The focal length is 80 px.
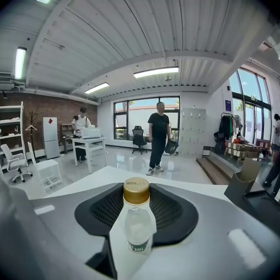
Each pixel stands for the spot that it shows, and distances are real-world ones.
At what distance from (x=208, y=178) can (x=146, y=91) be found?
12.346ft

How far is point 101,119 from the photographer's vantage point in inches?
180.40

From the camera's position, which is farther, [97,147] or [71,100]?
[71,100]

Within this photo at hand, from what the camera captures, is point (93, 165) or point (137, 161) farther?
point (137, 161)

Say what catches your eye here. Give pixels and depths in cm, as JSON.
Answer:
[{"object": "gold cap", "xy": [136, 191], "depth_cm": 8.7}]

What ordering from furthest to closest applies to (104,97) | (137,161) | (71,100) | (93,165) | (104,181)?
(104,97)
(71,100)
(137,161)
(93,165)
(104,181)

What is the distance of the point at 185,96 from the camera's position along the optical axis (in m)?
2.980

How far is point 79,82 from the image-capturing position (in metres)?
2.331

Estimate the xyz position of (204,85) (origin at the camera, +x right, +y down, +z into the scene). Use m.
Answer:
(2.515, -2.154, 2.438)

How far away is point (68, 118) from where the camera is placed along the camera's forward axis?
3.021 meters

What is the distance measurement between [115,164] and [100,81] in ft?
9.865

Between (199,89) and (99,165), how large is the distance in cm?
446.0

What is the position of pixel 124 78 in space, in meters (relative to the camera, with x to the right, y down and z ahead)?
(-0.556, -2.198, 2.534)

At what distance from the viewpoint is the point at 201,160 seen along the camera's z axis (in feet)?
7.107

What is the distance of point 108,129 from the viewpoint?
453.0 centimetres

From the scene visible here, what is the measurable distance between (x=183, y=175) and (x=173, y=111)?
8.932 feet

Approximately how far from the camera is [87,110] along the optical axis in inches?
154.21

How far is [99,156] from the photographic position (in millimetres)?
2783
